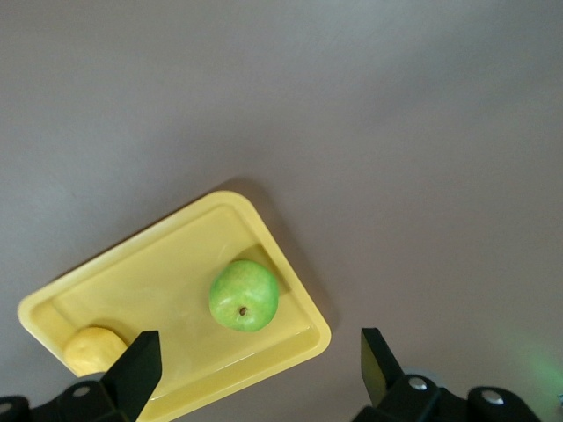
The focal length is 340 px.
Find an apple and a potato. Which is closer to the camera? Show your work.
Apple: pixel (244, 294), depth: about 37.0 cm
Potato: pixel (93, 349), depth: about 42.2 cm
Compare the depths: 37.0 < 42.2
Answer: apple
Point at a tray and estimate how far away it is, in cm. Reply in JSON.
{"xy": [158, 272], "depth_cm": 43.2}
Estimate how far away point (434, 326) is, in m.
0.486
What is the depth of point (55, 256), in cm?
42.4
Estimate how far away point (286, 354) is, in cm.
46.7
